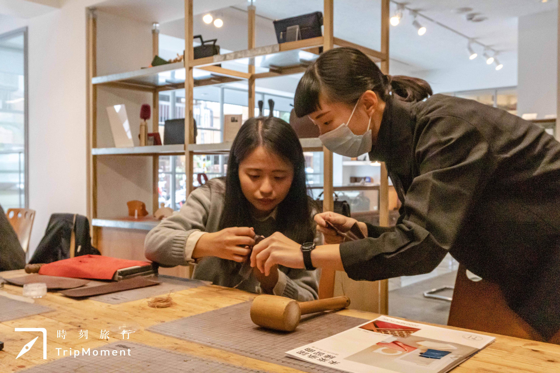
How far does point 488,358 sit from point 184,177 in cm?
772

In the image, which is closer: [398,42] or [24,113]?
[24,113]

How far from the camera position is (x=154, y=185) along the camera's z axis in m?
3.73

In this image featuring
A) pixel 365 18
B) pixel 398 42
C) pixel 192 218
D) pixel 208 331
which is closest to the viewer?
pixel 208 331

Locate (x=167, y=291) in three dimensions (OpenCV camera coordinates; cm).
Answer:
(-35, 32, 143)

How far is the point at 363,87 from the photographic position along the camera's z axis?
1.16 metres

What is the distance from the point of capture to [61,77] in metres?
3.68

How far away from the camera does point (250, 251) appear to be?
4.54 ft

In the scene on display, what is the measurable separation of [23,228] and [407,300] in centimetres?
331

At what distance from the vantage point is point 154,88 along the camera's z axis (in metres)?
3.71

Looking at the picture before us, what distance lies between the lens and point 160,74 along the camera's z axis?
10.2 ft

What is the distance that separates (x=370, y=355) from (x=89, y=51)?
331 centimetres

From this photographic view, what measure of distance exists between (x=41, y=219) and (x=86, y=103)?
1.13 meters

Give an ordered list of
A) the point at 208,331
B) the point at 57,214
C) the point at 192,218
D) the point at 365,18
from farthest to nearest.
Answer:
the point at 365,18
the point at 57,214
the point at 192,218
the point at 208,331

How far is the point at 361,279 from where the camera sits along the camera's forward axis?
38.5 inches

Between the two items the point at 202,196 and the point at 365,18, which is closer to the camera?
the point at 202,196

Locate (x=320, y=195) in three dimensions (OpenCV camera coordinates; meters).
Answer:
(0.26, 0.06, 2.96)

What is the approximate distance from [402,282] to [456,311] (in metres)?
4.15

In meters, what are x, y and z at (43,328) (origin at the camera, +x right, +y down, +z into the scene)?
(-0.53, 0.32, 1.03)

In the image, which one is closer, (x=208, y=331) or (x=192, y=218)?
(x=208, y=331)

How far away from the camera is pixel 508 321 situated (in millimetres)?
1109

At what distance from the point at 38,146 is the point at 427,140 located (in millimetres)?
3739

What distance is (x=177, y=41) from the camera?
6.76m
